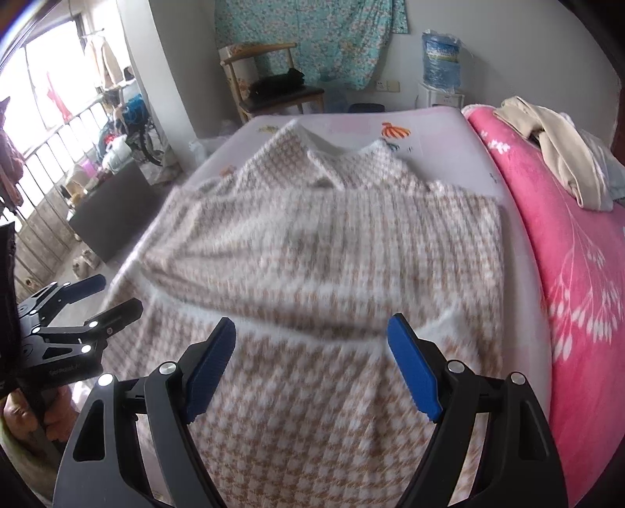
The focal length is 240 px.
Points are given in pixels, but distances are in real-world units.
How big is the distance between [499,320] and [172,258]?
1.111 feet

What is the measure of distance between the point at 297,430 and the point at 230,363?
0.240ft

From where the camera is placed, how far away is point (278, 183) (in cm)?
32.9

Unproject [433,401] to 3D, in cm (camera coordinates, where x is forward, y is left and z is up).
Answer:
(6.0, -4.0, -4.7)

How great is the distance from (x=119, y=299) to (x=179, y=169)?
1.672m

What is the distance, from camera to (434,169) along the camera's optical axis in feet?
1.054

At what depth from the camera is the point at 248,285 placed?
20.0cm

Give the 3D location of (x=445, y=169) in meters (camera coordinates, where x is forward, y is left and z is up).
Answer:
(0.313, -0.209, 0.135)

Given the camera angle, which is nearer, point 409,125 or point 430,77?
point 409,125

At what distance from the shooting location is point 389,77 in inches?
49.51

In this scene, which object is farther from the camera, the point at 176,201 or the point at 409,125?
the point at 409,125

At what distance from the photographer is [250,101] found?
106.4 cm

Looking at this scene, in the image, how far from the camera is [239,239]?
241mm

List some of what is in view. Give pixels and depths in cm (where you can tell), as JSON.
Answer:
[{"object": "wooden chair", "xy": [282, 100], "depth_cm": 98.2}, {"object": "water dispenser", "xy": [441, 59]}, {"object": "pink floral blanket", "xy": [566, 242]}]

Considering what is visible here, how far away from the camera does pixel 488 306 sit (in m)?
0.159

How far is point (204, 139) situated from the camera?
130.6 cm

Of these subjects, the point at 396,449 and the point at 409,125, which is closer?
the point at 396,449

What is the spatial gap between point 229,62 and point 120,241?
1228 mm
